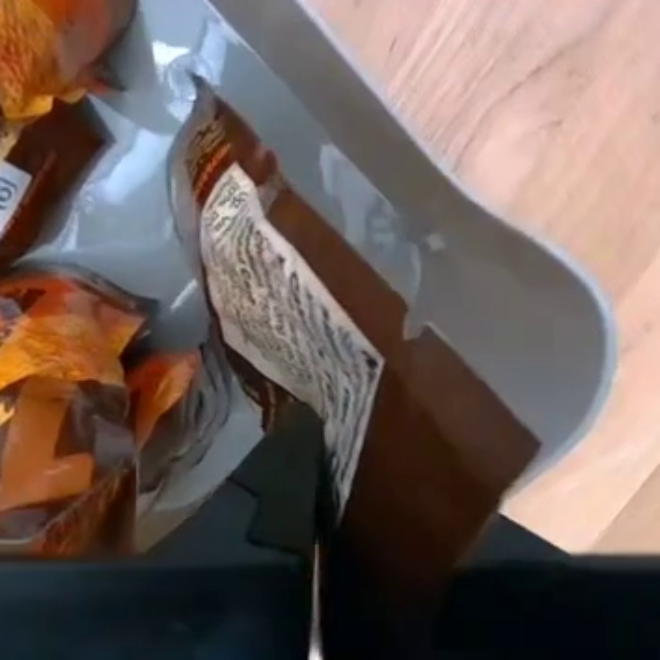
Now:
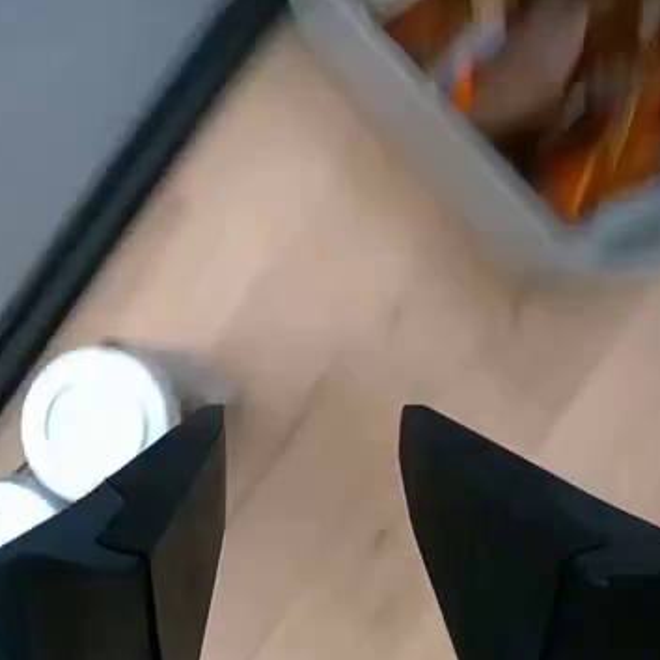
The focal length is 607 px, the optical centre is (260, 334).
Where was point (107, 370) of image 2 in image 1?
out of view
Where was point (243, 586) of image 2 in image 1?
out of view
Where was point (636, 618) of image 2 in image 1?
on the gripper
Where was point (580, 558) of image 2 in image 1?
on the gripper
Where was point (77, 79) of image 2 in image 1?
out of view
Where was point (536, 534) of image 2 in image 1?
on the gripper
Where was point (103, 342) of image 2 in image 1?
out of view
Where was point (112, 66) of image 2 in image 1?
out of view
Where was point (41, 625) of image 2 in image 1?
on the gripper
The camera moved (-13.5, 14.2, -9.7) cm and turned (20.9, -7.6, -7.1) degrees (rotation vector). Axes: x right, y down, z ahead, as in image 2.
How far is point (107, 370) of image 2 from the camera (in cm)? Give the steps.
Same point in image 1: out of view, so can't triangulate
Depth ≈ 17.3 cm
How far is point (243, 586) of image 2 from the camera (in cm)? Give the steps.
Same point in image 1: out of view, so can't triangulate
Depth ≈ 26.6 cm
